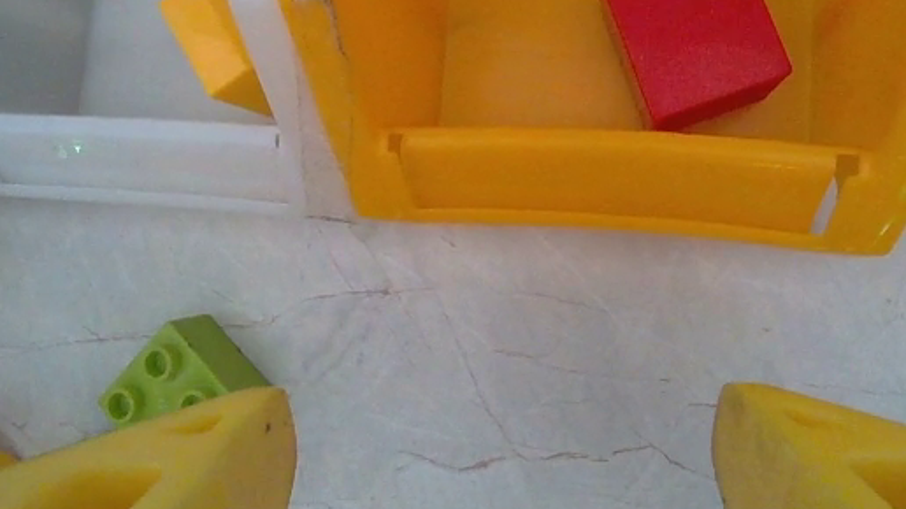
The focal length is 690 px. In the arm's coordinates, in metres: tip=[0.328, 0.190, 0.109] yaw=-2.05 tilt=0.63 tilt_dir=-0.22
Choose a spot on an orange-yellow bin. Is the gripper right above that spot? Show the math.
Orange-yellow bin: pixel (613, 178)
Where the gripper would land: (565, 342)
Gap right in the image ≈ 0.015 m
Gap up in the image ≈ 0.038 m
Image right, in the arm's axes = (cos(yaw), sin(yaw)) = (cos(-2.05), sin(-2.05)) = (-0.461, -0.887)
Image up, in the arm's axes = (-sin(yaw), cos(yaw)) = (0.887, -0.461)
Move = gap right * image right + gap up * image up = 0.015 * (-0.461, -0.887) + 0.038 * (0.887, -0.461) = (0.027, -0.031) m
Goal = tip + move = (0.328, 0.190) + (0.027, -0.031) = (0.355, 0.159) m
Length of the move = sqrt(0.027^2 + (-0.031)^2) = 0.041 m
Lined up (within 0.02 m)? 0.041 >= 0.02, so no
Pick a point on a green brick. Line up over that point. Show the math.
Green brick: pixel (176, 371)
Where the gripper would land: (565, 342)
Gap right in the image ≈ -0.103 m
Gap up in the image ≈ -0.007 m
Image right, in the arm's axes = (cos(yaw), sin(yaw)) = (cos(-2.05), sin(-2.05)) = (-0.461, -0.887)
Image up, in the arm's axes = (-sin(yaw), cos(yaw)) = (0.887, -0.461)
Move = gap right * image right + gap up * image up = -0.103 * (-0.461, -0.887) + (-0.007) * (0.887, -0.461) = (0.041, 0.095) m
Goal = tip + move = (0.328, 0.190) + (0.041, 0.095) = (0.369, 0.285) m
Length of the move = sqrt(0.041^2 + 0.095^2) = 0.103 m
Lined up already (within 0.02 m)? 0.103 >= 0.02, so no
